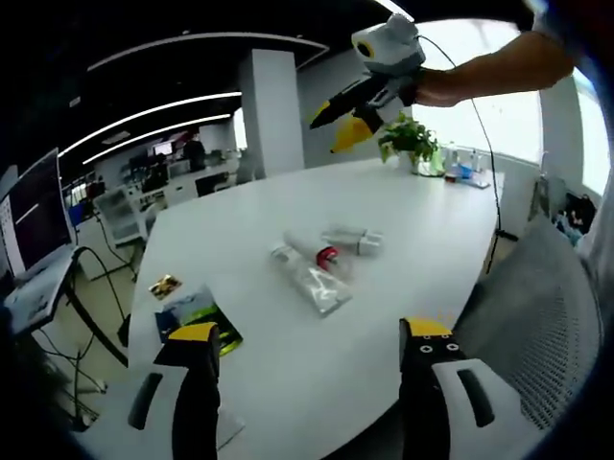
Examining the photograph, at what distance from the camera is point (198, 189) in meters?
2.213

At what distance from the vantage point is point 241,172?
2.106 metres

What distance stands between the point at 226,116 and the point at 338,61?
11.757 ft

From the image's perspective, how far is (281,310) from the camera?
26.9cm

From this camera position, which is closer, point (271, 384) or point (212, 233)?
point (271, 384)

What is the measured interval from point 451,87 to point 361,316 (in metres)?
0.323

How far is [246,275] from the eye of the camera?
0.348m

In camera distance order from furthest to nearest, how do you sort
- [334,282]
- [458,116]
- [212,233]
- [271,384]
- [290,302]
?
[458,116] > [212,233] > [334,282] > [290,302] > [271,384]

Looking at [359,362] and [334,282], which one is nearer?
[359,362]

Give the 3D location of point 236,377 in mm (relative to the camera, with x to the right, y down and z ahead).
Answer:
(-83, 164, 172)

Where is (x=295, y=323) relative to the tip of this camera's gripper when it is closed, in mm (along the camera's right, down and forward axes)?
(-18, 71, 122)

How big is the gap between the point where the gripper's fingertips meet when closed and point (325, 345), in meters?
0.123

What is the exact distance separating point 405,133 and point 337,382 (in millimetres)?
1233

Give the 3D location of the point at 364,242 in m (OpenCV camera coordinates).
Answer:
(0.097, 0.023, 0.361)

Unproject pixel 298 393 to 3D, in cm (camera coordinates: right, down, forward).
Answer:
(-1.2, 16.5, 15.6)

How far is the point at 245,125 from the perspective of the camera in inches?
112.41

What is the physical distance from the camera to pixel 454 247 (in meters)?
0.353

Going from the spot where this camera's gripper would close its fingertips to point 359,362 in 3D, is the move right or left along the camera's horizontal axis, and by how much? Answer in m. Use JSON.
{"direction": "right", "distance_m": 0.056}

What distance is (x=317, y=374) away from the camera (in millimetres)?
177

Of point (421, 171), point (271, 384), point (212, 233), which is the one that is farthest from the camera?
point (421, 171)

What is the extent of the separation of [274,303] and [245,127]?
3313 mm

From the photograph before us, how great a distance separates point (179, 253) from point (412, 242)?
55.2 centimetres

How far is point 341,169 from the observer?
128.4cm

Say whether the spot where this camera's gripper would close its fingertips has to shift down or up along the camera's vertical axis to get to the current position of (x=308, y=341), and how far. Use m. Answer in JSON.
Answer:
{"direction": "down", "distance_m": 0.083}

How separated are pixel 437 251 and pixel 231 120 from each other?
19.672 feet

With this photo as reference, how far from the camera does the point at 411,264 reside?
32.8 cm
